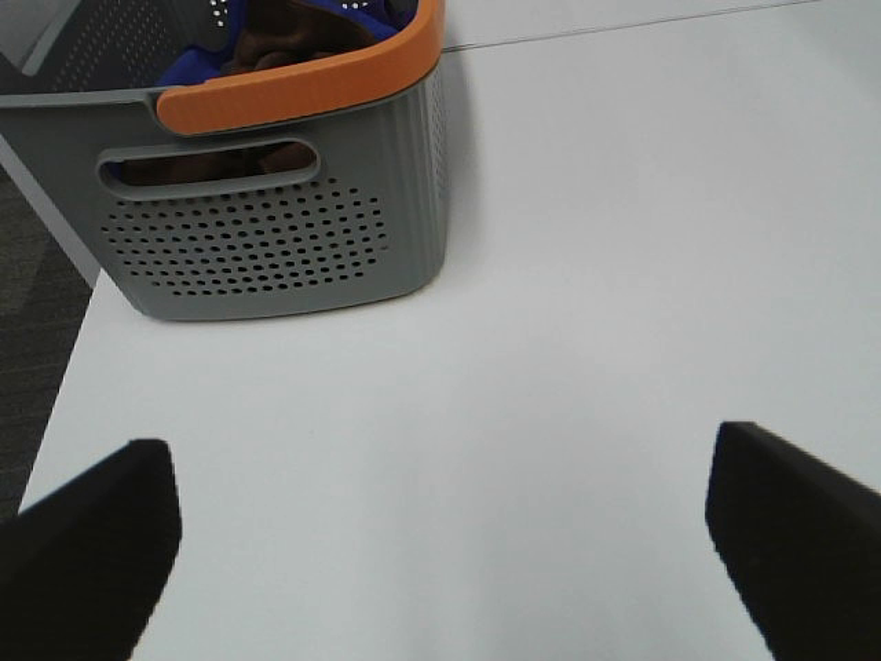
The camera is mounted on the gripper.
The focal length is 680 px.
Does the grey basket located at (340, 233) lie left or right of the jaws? left
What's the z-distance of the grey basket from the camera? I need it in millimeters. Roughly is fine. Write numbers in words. four hundred twenty millimetres
